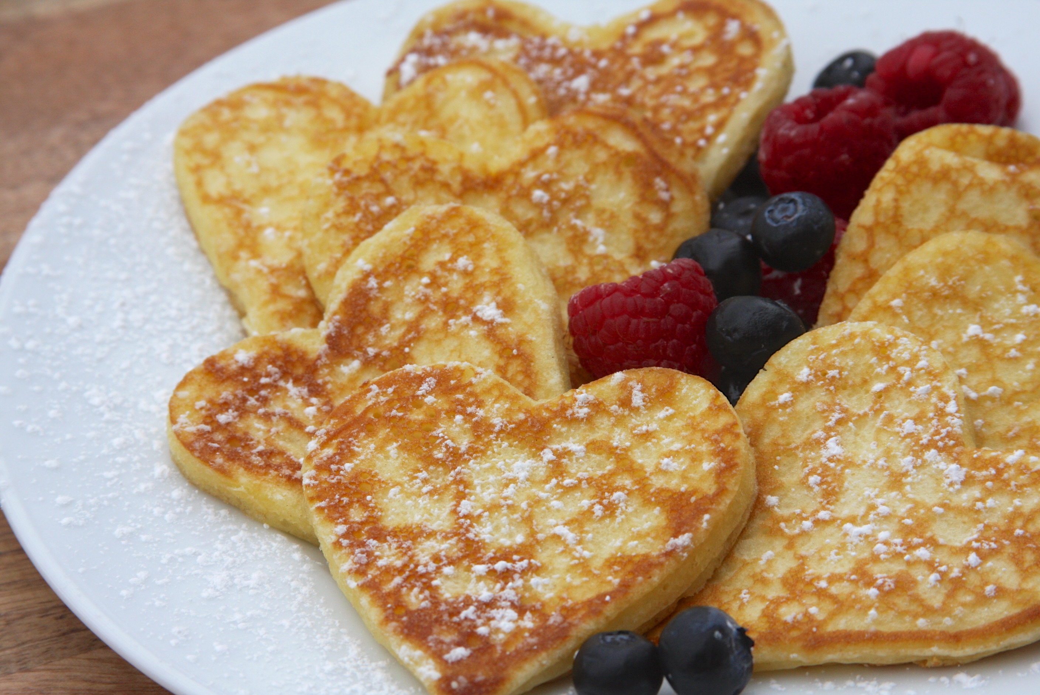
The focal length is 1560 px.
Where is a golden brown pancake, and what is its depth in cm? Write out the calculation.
Position in the image: (532, 189)
Edges: (313, 196), (706, 199)
Size in the image = sqrt((706 - 313)**2 + (199 - 196)**2) = 393 px
Actual size ~ 6.6 cm
Depth = focal length * actual size / size in the image = 1560 * 6.6 / 393 = 26.2 cm
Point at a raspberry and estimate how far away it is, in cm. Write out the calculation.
Position in the image: (946, 83)
Edges: (867, 77), (1018, 92)
Size in the image = sqrt((1018 - 867)**2 + (92 - 77)**2) = 152 px
Actual size ~ 2.6 cm
Depth = focal length * actual size / size in the image = 1560 * 2.6 / 152 = 26.7 cm
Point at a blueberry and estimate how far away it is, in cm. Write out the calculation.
Position in the image: (750, 332)
Edges: (708, 344), (800, 318)
Size in the image = sqrt((800 - 708)**2 + (344 - 318)**2) = 96 px
Actual size ~ 1.4 cm
Depth = focal length * actual size / size in the image = 1560 * 1.4 / 96 = 22.8 cm
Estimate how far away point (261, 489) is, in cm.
22.5
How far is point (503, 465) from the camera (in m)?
0.217
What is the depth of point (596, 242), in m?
0.256
